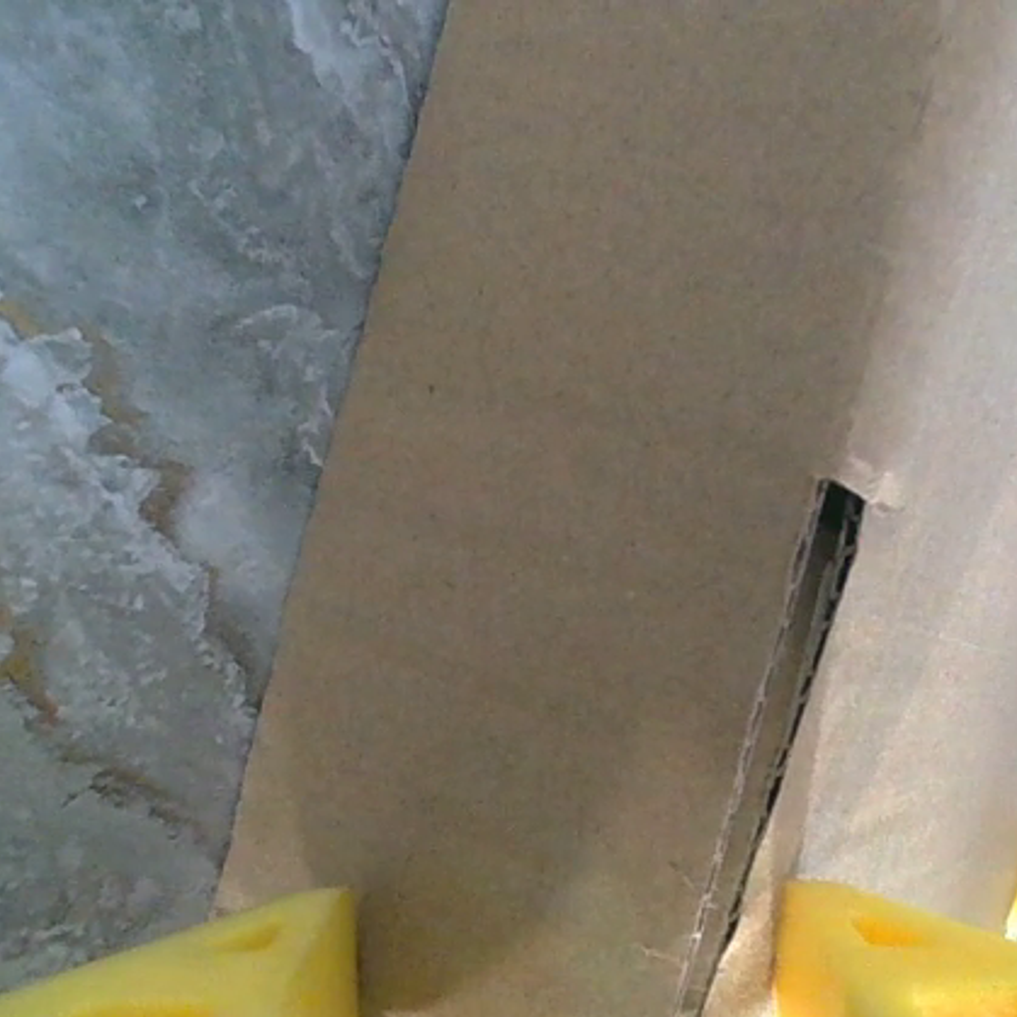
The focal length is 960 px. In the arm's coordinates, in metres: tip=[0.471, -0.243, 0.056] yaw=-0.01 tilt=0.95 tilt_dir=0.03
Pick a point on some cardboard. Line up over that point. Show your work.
Cardboard: pixel (719, 520)
Spot straight below the gripper: (559, 942)
Gap right in the image ≈ 0.011 m
Gap up in the image ≈ 0.042 m
Image right, in the arm's axes = (cos(yaw), sin(yaw)) = (cos(-0.01), sin(-0.01)) = (1.000, -0.010)
Image up, in the arm's axes = (-sin(yaw), cos(yaw)) = (0.010, 1.000)
Move = gap right × image right + gap up × image up = 0.011 × (1.000, -0.010) + 0.042 × (0.010, 1.000) = (0.011, 0.042) m
Target = tip + move = (0.471, -0.243) + (0.011, 0.042) = (0.482, -0.201) m
Length of the move = √(0.011² + 0.042²) = 0.043 m
Lined up to begin with (within 0.02 m)? 0.043 ≥ 0.02, so no
